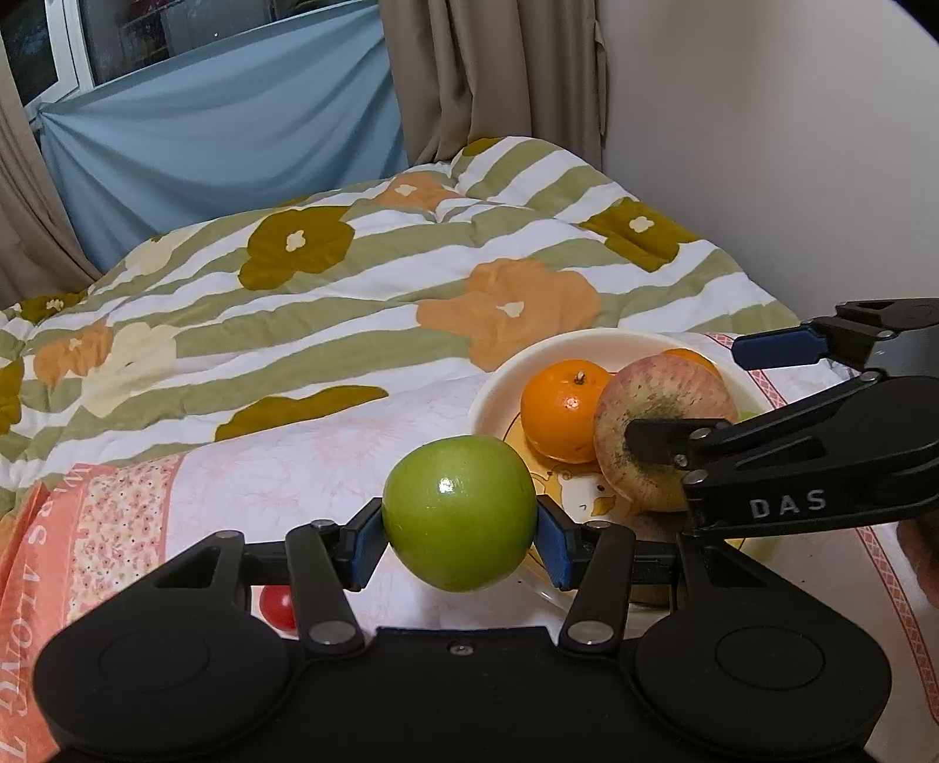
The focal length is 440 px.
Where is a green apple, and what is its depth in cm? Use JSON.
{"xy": [458, 504], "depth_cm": 11.8}
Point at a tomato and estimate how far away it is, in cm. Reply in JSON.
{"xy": [275, 602], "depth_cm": 18.9}
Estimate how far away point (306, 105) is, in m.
1.025
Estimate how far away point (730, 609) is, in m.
0.060
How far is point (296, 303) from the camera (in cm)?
69.5
